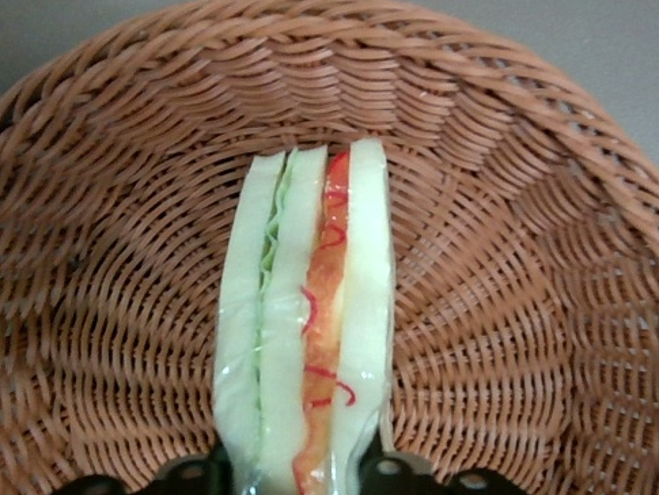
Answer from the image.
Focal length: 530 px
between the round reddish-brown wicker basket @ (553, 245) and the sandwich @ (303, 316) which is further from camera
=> round reddish-brown wicker basket
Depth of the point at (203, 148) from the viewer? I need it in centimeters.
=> 20.7
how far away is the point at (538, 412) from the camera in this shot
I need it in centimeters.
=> 21.6
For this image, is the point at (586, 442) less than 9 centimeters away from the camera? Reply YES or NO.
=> NO.
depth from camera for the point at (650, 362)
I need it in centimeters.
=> 17.9
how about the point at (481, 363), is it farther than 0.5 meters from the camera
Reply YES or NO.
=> NO.
